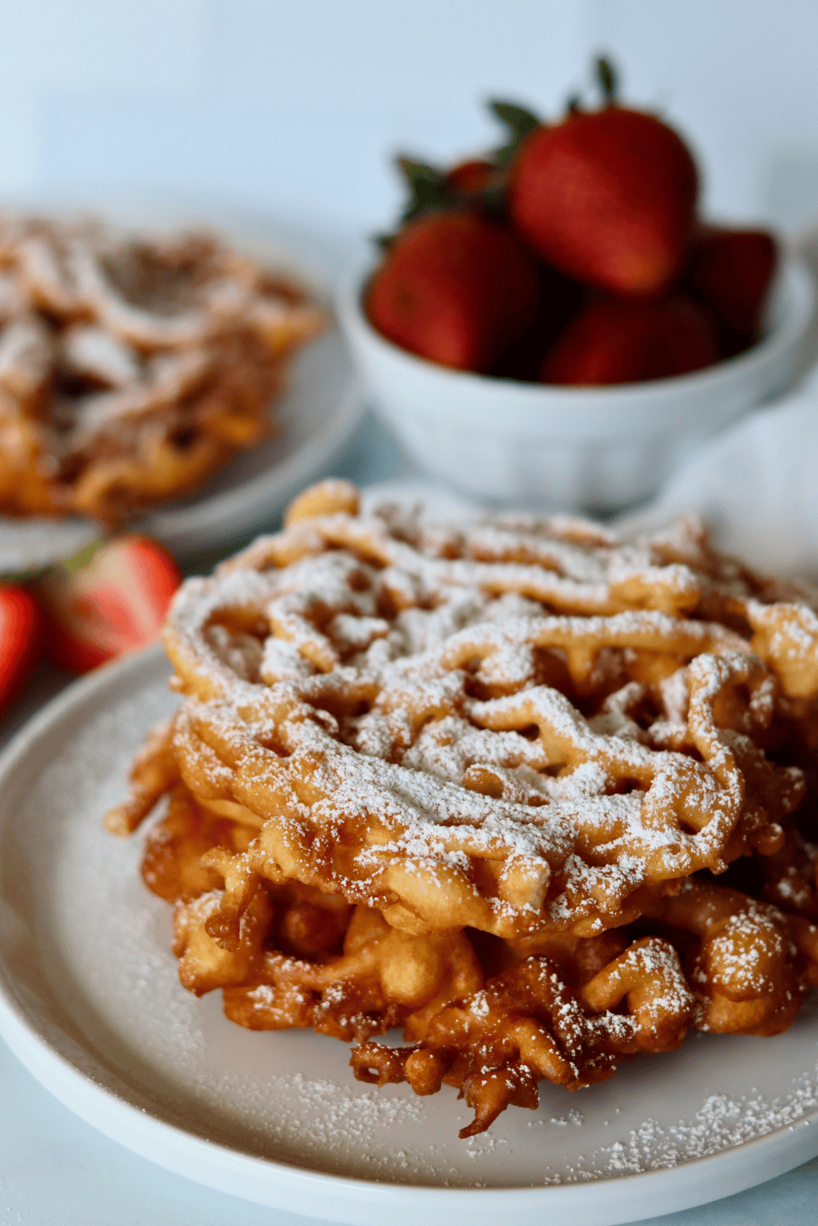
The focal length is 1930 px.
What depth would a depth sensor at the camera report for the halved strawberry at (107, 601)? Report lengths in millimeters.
350 mm
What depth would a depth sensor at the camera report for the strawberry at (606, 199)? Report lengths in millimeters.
348 mm
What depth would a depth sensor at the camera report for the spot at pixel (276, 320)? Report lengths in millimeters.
413 mm
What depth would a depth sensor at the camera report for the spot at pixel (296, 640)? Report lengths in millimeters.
273 mm
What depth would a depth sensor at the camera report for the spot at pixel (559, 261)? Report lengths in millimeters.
359 mm
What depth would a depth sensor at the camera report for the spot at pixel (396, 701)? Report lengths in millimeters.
265 mm
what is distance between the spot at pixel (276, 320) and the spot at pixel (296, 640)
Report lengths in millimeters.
156 mm
